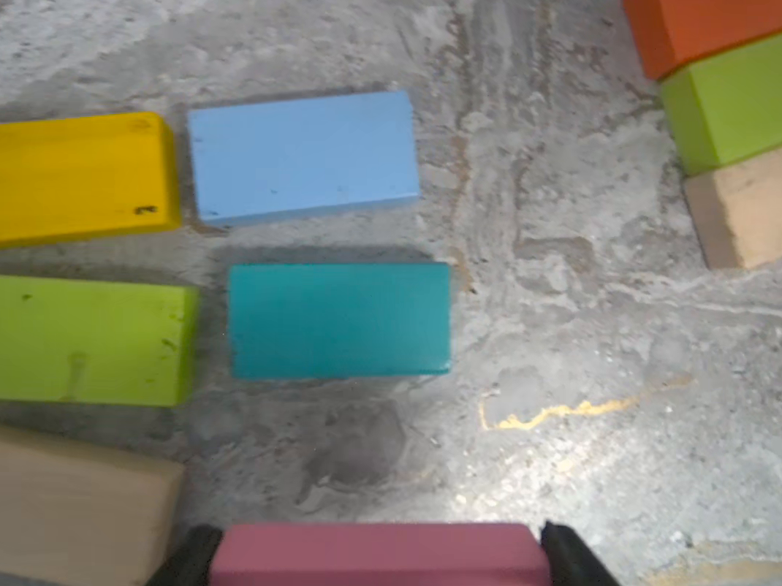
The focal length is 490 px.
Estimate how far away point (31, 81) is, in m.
0.14
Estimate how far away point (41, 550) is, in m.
0.12
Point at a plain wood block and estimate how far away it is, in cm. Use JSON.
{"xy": [42, 505], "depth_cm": 12.5}
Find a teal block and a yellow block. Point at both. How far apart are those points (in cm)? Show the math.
Teal block: pixel (340, 319), depth ≈ 13.2 cm
Yellow block: pixel (47, 180), depth ≈ 12.7 cm
Gap in the image plane ≈ 8.3 cm
Depth gap = 13.2 - 12.7 = 0.5 cm
Straight-line distance = sqrt(gap in the image plane^2 + depth gap^2) = sqrt(8.3^2 + 0.5^2) = 8.3 cm
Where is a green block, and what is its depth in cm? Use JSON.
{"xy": [62, 340], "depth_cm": 12.6}
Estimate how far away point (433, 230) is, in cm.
15.0
